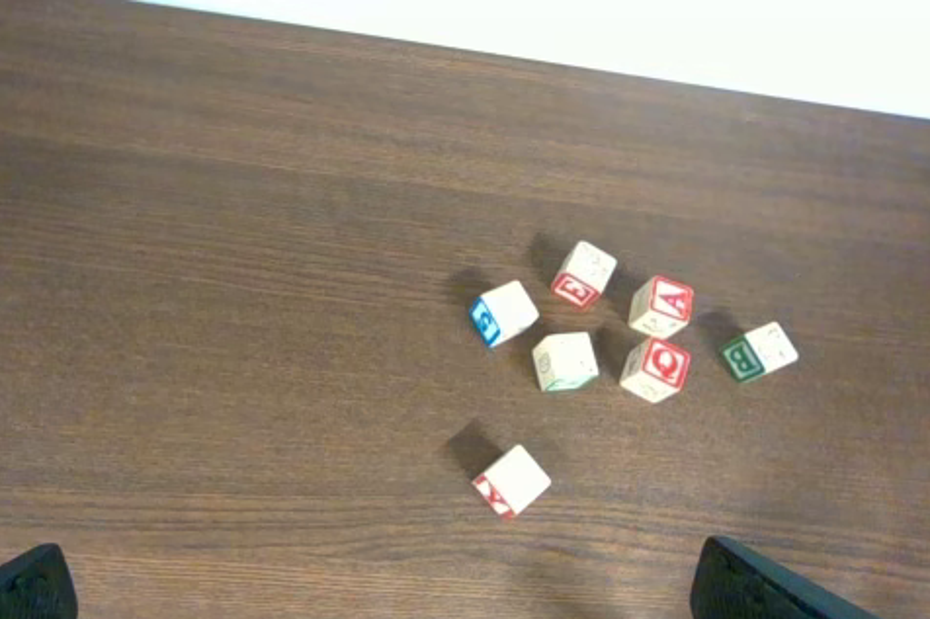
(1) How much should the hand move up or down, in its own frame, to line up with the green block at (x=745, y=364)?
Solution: down by 13.5 cm
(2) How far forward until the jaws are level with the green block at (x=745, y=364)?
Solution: 33.4 cm
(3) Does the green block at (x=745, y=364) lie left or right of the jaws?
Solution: right
